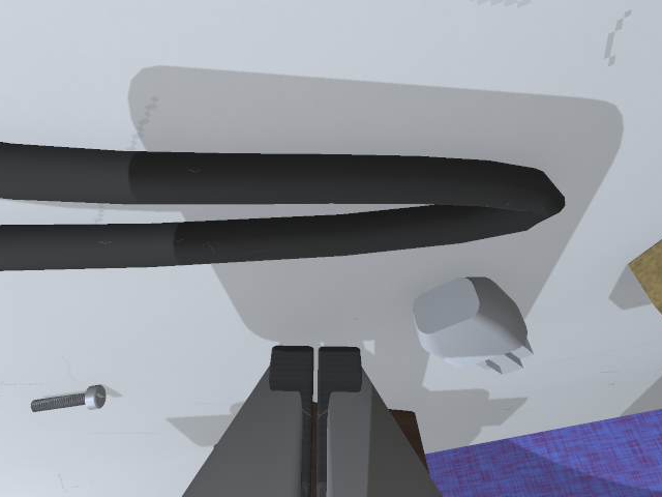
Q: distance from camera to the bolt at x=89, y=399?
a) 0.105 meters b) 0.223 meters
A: a)
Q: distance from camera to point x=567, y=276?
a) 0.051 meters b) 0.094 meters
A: b)
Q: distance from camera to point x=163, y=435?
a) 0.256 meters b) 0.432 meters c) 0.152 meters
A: c)
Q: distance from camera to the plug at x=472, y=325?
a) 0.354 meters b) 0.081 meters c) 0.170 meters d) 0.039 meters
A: b)
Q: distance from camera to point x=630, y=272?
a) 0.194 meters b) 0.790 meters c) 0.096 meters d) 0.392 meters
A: c)
